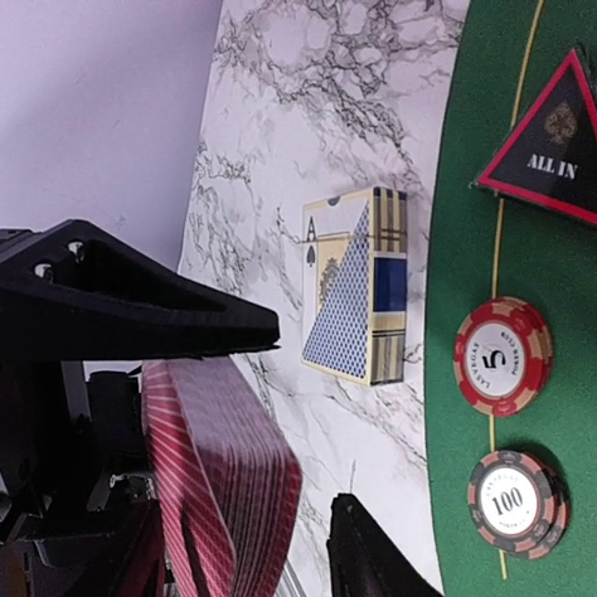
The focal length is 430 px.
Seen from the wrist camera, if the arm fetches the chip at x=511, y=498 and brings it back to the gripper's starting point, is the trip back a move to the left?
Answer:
Yes.
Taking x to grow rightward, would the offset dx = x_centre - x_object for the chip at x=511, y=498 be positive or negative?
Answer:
Negative.
